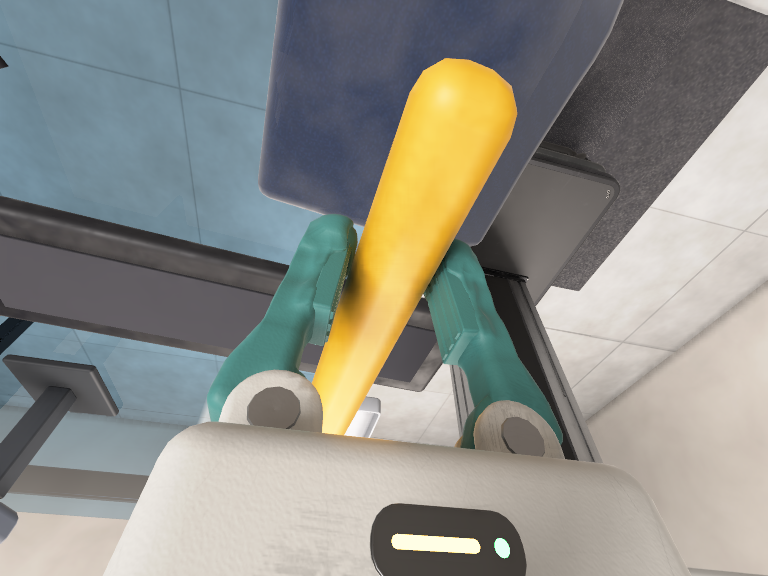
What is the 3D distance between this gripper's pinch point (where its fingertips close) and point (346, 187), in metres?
0.170

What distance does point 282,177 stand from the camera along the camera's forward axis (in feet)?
0.885

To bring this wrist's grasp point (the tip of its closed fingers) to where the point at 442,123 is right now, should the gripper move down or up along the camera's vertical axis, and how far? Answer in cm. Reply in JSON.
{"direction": "up", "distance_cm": 2.3}

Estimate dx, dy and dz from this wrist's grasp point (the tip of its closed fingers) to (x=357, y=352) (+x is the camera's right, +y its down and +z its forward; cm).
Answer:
(-1.2, 3.6, 0.5)

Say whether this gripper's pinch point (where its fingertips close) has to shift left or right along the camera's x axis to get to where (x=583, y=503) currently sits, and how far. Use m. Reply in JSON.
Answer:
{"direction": "right", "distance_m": 0.026}

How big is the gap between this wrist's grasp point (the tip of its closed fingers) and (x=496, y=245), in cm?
84.9

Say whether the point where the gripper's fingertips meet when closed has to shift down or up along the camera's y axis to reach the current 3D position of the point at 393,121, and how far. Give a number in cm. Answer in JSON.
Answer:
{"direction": "up", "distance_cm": 10.5}

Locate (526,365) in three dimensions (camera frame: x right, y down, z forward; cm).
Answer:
(30.3, 16.5, 73.3)

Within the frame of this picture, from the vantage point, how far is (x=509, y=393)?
8.1 cm

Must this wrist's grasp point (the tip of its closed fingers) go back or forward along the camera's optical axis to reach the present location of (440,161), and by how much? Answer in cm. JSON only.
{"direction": "back", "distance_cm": 4.4}

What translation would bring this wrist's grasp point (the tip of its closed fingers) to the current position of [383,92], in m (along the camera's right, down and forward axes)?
(-0.003, -0.119, 0.107)

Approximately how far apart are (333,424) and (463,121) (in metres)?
0.144

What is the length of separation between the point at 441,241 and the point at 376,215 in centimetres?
1.9

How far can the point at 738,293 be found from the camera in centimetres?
135.4

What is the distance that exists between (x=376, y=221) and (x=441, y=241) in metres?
0.019

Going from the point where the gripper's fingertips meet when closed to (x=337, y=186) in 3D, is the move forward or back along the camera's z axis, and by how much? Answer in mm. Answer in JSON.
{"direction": "forward", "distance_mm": 152}

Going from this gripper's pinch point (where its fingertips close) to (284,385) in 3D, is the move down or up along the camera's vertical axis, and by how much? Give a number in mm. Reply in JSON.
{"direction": "down", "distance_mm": 31}

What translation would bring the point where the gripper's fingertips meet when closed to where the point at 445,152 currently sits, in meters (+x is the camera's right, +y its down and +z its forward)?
(0.012, -0.019, -0.045)

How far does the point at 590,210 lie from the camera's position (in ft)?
2.748

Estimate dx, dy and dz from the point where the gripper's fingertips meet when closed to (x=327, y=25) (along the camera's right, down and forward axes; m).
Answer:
(-0.036, -0.146, 0.084)
